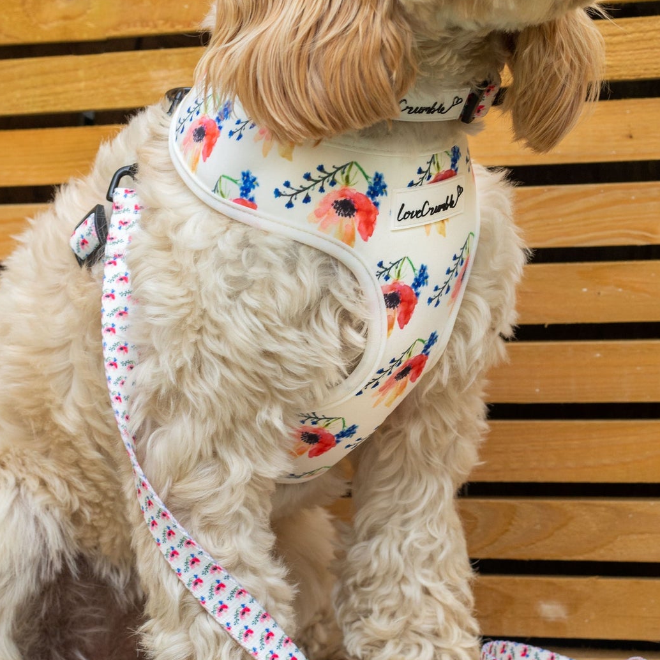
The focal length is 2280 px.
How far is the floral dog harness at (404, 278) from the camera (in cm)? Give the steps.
Edge pixels: (303, 145), (303, 483)
Real size ≈ 17.3 cm
Size in the image = 483 − 145 = 338 px
Depth = focal length × real size / size in the image = 2280 × 17.3 / 338 = 116.7 cm
